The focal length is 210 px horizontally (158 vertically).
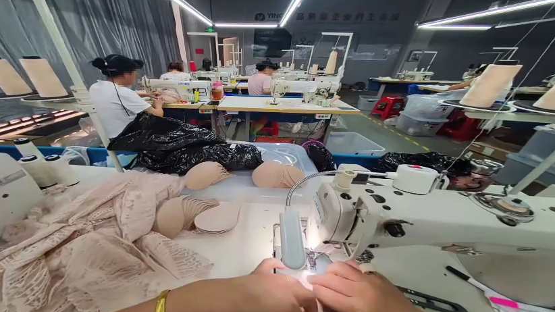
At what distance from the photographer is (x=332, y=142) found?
2.241m

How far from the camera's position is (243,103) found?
1.630 meters

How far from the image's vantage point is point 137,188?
0.424m

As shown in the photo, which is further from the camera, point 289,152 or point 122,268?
point 289,152

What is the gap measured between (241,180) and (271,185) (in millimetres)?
94

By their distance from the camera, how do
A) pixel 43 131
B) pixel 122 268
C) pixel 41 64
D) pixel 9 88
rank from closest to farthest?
1. pixel 122 268
2. pixel 41 64
3. pixel 9 88
4. pixel 43 131

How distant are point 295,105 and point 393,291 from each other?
1.607 m

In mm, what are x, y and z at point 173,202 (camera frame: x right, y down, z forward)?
(-221, 132, 419)

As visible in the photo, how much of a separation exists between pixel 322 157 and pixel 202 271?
0.528m

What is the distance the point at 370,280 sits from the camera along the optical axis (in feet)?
0.960

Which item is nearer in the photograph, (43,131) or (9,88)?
(9,88)

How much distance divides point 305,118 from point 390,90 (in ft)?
10.019

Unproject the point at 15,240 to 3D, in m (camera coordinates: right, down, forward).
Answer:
(-0.503, 0.216, 0.338)

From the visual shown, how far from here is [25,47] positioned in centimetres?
172.2

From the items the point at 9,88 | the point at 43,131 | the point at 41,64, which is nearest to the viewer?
the point at 41,64

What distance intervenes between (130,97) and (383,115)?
4.089m

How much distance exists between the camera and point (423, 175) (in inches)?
11.51

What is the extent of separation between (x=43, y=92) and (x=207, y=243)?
572 millimetres

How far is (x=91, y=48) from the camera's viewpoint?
97.19 inches

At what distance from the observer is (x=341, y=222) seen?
0.856 feet

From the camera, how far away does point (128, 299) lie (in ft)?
0.933

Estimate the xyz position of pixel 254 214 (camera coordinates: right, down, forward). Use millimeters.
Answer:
(-53, 175, 472)

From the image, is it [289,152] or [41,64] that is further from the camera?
[289,152]
